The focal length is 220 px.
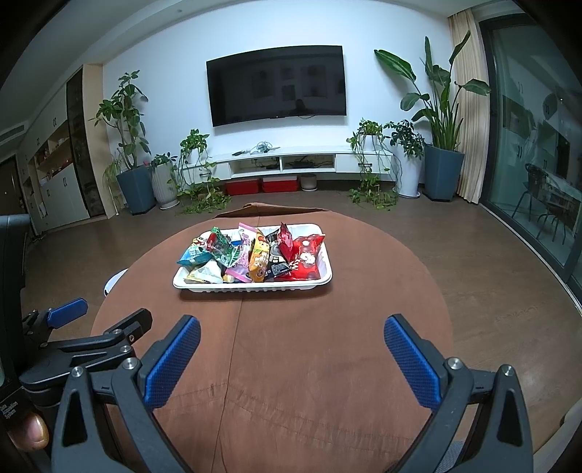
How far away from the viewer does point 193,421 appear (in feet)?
0.579

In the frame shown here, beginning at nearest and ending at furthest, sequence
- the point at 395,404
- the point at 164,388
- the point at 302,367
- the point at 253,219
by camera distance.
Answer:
the point at 164,388 < the point at 395,404 < the point at 302,367 < the point at 253,219

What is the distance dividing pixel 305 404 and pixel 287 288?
0.178 metres

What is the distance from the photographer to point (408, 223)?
149.0 centimetres

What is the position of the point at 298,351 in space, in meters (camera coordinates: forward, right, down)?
(0.258, 0.008, 0.124)

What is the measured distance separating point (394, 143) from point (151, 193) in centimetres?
246.8

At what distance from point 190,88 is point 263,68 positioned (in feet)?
2.452

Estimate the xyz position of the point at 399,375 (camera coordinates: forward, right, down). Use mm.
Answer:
(212, 127, 146)

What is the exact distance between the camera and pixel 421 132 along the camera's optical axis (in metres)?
1.709

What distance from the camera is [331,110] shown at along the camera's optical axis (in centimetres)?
175.8

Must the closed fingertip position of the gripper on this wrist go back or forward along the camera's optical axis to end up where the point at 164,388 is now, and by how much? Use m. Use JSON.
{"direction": "back", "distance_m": 0.064}

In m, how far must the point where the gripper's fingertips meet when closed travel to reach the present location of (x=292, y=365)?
0.150

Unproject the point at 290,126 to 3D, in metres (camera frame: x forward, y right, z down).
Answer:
(1.874, -0.017, -1.179)

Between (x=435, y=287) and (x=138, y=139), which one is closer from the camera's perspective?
(x=435, y=287)

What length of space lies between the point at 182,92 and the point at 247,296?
2.334 m

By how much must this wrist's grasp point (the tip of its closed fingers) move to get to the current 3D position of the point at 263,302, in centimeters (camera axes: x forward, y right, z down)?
(20.4, -4.4, 4.0)

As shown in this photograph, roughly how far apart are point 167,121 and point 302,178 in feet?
5.063

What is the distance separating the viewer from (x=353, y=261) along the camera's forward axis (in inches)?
15.99

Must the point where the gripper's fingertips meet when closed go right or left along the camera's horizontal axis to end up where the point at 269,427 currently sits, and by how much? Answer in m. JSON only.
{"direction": "left", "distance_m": 0.024}

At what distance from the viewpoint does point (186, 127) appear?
5.925 ft

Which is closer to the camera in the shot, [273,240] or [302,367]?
[302,367]

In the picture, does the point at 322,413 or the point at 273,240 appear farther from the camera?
the point at 273,240

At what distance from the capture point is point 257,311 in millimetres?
319

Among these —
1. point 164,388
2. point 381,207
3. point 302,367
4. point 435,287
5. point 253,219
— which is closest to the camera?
point 164,388

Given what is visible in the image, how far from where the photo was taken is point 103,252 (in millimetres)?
1431

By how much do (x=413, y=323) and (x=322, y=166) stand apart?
6.146 ft

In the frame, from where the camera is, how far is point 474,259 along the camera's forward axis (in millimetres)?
1092
